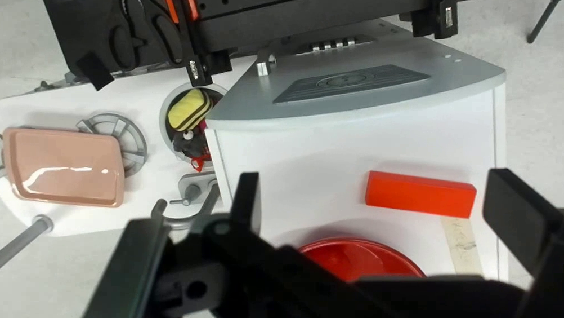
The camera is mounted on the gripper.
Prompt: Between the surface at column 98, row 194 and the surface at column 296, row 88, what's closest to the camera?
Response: The surface at column 296, row 88

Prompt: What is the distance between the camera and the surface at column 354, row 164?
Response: 371 millimeters

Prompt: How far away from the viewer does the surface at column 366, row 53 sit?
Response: 510 millimeters

